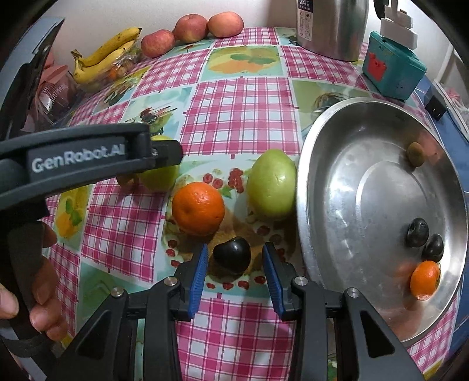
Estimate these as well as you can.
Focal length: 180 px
Input: Which of the pale green fruit located at [271, 185] or the mandarin located at [198, 207] could be slid right, as the camera sees it, without getting any closer to the other?
Output: the pale green fruit
Input: Would the test x > width / 2 evaluate to true for the metal basin located at [360, 193]?
Output: yes
Input: To move the metal basin located at [360, 193] away from the middle of the image, do I slide it right or left?
Output: right
Input: If we want the mandarin located at [198, 207] and the pale green fruit located at [271, 185] less likely to touch, which way should the pale green fruit located at [271, 185] be nudged sideways in the picture, left or right?
Output: right
